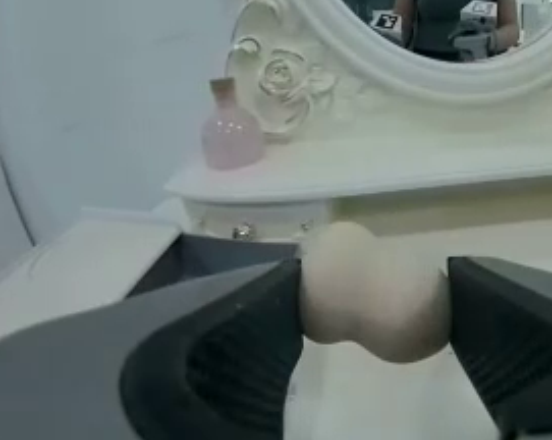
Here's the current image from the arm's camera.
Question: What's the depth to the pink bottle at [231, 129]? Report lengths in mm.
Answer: 356

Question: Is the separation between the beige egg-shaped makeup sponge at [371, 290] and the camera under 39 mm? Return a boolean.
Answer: False

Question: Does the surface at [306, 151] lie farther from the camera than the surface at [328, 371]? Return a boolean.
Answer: True

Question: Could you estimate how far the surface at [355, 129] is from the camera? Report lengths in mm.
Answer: 380

